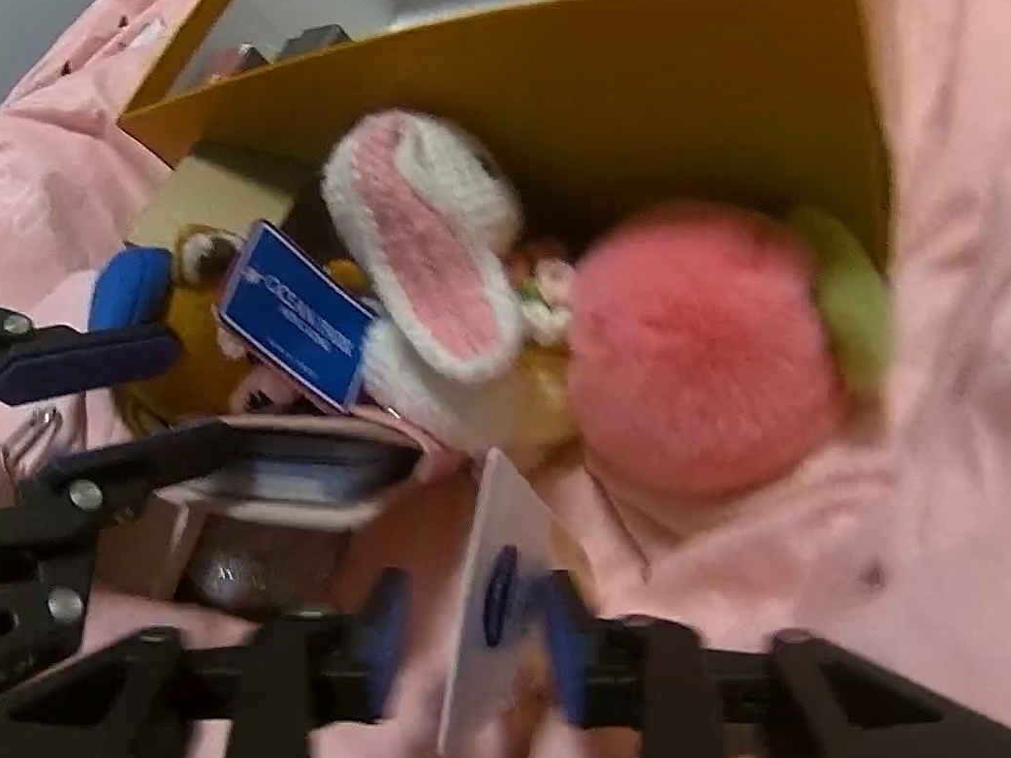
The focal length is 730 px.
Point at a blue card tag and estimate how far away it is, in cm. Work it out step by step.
Location: (283, 305)
Edges: (236, 264), (361, 373)
Size in pixels = √((361 − 236)² + (373 − 264)²) = 166 px
Real size ≈ 4.6 cm
Distance = focal length × real size / size in pixels = 730 × 4.6 / 166 = 20.2 cm
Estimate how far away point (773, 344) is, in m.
0.18
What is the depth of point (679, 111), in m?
0.18
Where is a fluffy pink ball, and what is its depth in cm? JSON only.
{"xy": [703, 367], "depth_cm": 17.9}
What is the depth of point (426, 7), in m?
0.39
